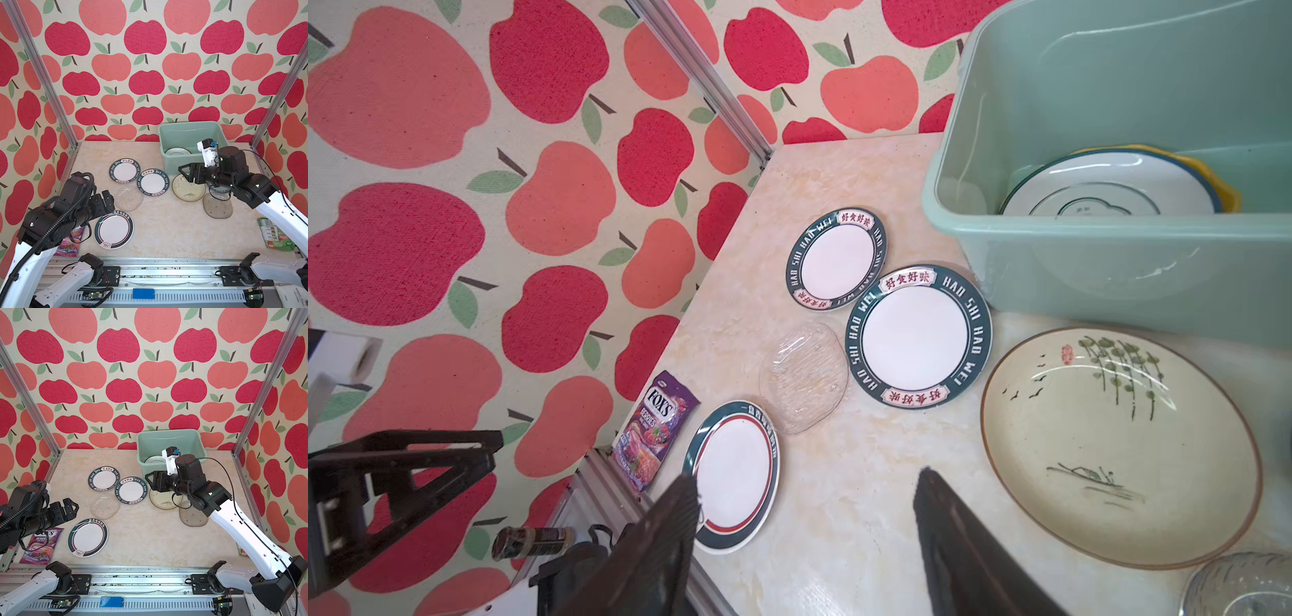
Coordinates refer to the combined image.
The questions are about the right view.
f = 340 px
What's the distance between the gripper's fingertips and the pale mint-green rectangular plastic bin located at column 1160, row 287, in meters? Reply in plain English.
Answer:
0.308 m away.
